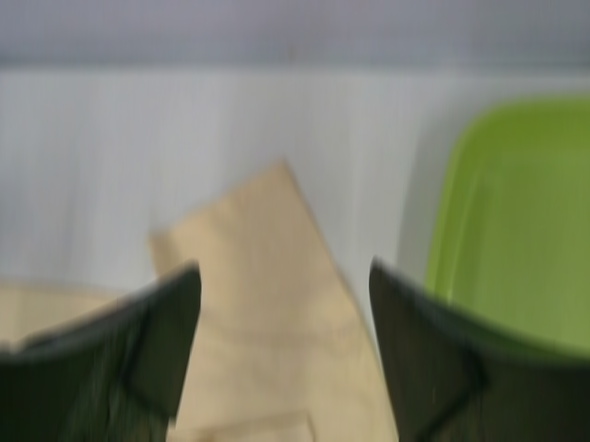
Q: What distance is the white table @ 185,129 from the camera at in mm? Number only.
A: 441
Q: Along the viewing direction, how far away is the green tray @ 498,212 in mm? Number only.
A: 364
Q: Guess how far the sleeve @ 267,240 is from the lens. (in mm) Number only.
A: 407
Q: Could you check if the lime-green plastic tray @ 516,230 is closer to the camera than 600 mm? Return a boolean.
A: True
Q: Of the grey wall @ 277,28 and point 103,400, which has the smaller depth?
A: point 103,400
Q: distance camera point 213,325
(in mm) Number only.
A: 407
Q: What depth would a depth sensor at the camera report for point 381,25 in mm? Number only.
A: 371
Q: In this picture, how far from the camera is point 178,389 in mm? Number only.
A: 118
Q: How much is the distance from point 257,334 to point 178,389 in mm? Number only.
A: 286
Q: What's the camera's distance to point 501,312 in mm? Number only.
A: 353
